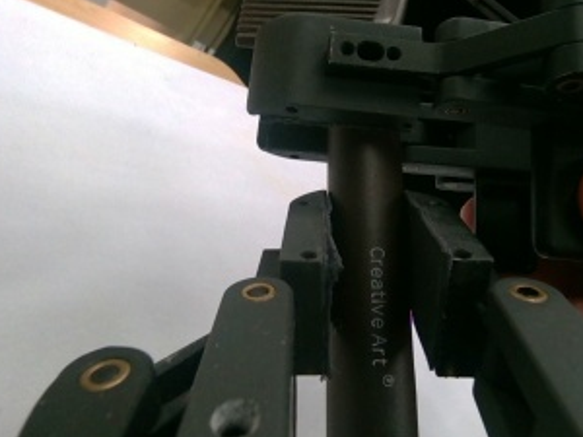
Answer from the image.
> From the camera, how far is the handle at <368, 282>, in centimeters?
8.8
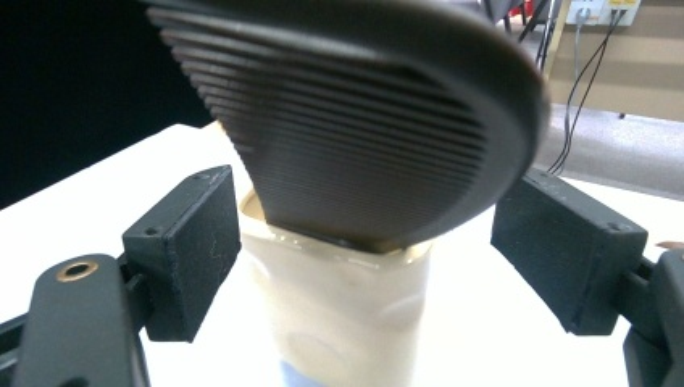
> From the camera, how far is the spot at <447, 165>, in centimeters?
7.0
